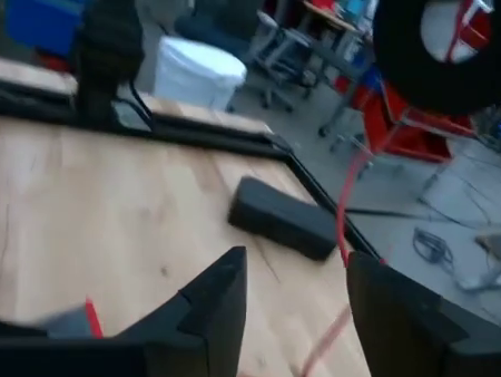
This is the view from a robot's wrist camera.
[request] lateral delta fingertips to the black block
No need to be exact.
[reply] left: 8 millimetres
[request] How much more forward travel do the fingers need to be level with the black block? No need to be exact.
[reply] 349 millimetres
